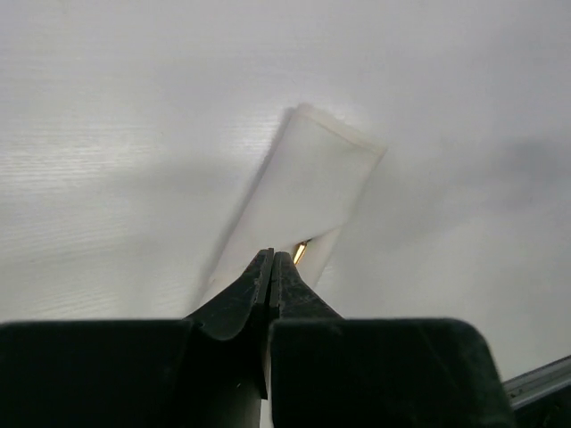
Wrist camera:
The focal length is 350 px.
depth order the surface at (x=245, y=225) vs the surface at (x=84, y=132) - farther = The surface at (x=245, y=225)
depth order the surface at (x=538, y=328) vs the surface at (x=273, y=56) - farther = The surface at (x=538, y=328)
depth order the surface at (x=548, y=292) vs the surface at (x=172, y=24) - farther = The surface at (x=548, y=292)
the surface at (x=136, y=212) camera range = 27.3 cm
